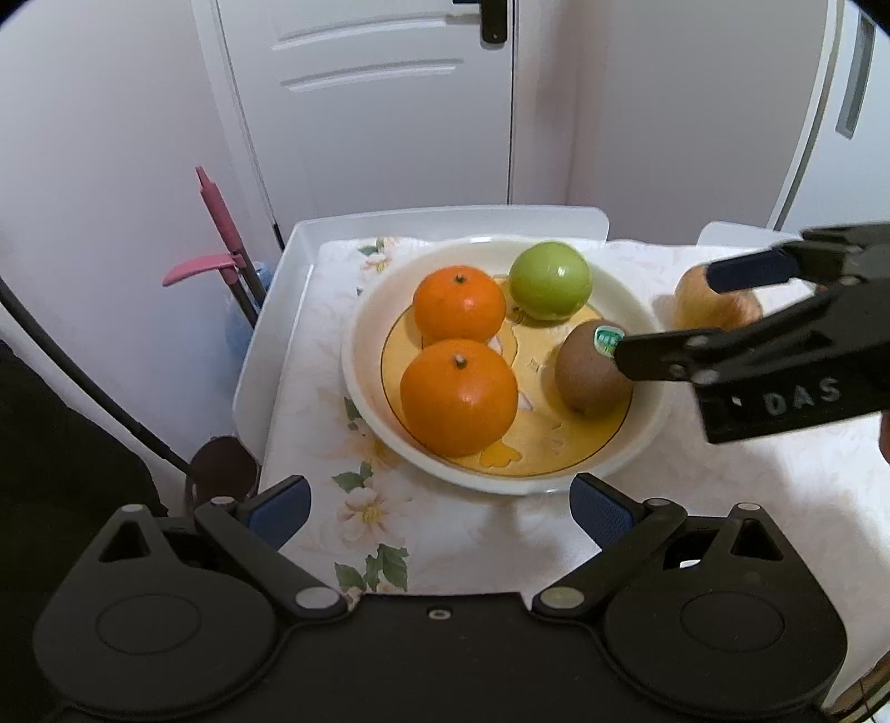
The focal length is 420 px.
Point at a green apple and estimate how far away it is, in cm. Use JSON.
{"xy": [551, 282], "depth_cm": 24.9}
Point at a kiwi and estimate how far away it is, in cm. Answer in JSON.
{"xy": [591, 385], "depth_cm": 21.4}
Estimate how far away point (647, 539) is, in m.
0.08
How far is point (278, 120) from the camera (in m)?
0.93
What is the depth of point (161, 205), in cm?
69.3
